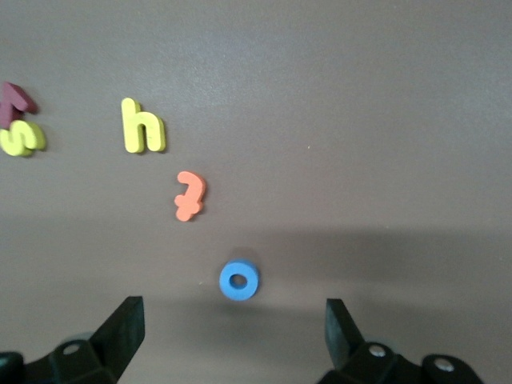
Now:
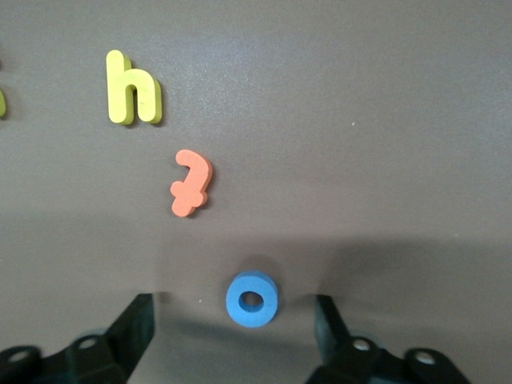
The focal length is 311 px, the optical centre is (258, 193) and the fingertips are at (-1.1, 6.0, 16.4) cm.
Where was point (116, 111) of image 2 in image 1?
[130, 144]
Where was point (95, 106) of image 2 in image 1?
[114, 139]
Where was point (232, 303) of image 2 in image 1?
[224, 283]
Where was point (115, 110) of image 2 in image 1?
[130, 143]
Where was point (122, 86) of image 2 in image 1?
[134, 125]
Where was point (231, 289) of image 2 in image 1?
[223, 273]
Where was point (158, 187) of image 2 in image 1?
[165, 199]
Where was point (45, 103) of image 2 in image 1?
[75, 138]
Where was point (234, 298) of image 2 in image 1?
[225, 280]
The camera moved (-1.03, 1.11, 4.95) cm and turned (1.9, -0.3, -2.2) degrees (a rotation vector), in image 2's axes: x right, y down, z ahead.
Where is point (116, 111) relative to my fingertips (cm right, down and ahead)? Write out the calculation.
Match in image 1: (130, 144)
Lens distortion: small
Without the rotation = (130, 144) rotated by (-1.9, 0.3, 2.2) degrees = (134, 150)
Shift in y = 150 − 111 = 39 px
Pixels from centre = 150 − 193 = -43 px
Depth = (focal length × move down − pixels from centre × move ahead) ÷ shift = (311 × 1.11 − (-43) × 4.95) ÷ 39 = (345.21 − (-212.85)) ÷ 39 = 558.06 ÷ 39 = 14.3 cm
Right of the camera = (x − centre x) × depth ÷ focal length = (116 − 258) × 14.3 ÷ 311 = -6.5 cm
Down from the camera = (y − centre y) × depth ÷ focal length = (111 − 193) × 14.3 ÷ 311 = -3.8 cm
From the fingertips = (right, down, depth) − fingertips = (-6.5, -3.8, 14.3) − (-1.1, 6.0, 16.4) = (-5.4, -9.8, -2.1) cm
If I closed now, would that point be between the fingertips? no
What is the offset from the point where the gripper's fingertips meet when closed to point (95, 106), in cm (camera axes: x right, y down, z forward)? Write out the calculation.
Match in image 1: (114, 139)
Lens distortion: small
Without the rotation = (114, 139) rotated by (-1.9, 0.3, 2.2) degrees = (119, 144)
Shift in y = 144 − 106 = 38 px
Pixels from centre = 144 − 193 = -49 px
Depth = (focal length × move down − pixels from centre × move ahead) ÷ shift = (311 × 1.11 − (-49) × 4.95) ÷ 38 = (345.21 − (-242.55)) ÷ 38 = 587.76 ÷ 38 = 15.5 cm
Right of the camera = (x − centre x) × depth ÷ focal length = (95 − 258) × 15.5 ÷ 311 = -8.1 cm
Down from the camera = (y − centre y) × depth ÷ focal length = (106 − 193) × 15.5 ÷ 311 = -4.3 cm
From the fingertips = (right, down, depth) − fingertips = (-8.1, -4.3, 15.5) − (-1.1, 6.0, 16.4) = (-7.0, -10.3, -0.9) cm
If I closed now, would that point be between the fingertips? no
